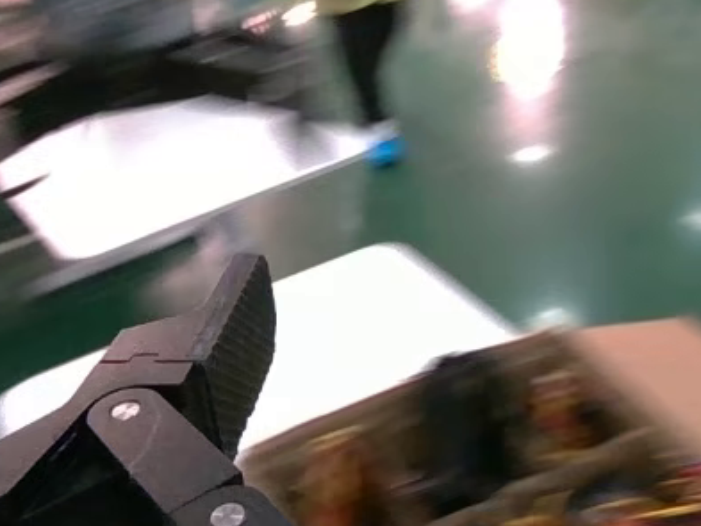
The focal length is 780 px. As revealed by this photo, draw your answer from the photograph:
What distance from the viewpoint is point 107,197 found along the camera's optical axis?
4.911 feet

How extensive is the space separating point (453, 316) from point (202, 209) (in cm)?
57.0

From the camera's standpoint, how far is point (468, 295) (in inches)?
83.61

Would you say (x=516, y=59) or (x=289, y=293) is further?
(x=516, y=59)

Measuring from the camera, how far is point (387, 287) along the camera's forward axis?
3.704ft

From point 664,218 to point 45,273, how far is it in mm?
1927

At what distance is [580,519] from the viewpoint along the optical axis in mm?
447

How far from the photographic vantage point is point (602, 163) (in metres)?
2.738

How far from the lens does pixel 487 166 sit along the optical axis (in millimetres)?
2817

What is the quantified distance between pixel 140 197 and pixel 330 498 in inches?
44.27

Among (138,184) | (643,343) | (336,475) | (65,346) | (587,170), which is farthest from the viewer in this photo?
(587,170)

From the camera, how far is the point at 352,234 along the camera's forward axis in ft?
8.219

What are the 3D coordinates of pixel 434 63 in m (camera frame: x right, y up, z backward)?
(0.430, 1.013, -3.885)

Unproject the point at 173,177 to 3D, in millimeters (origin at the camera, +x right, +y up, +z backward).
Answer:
(-327, 164, -1536)

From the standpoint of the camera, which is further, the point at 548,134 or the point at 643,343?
the point at 548,134

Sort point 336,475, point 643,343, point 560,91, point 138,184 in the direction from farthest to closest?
1. point 560,91
2. point 138,184
3. point 643,343
4. point 336,475

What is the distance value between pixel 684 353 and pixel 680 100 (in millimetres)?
2951

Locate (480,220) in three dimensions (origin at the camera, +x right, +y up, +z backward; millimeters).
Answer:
(425, 139, -2481)

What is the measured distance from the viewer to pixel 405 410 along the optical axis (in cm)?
54.2

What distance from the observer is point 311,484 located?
46.0cm

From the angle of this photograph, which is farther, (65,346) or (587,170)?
(587,170)

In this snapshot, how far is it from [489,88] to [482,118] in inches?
15.48
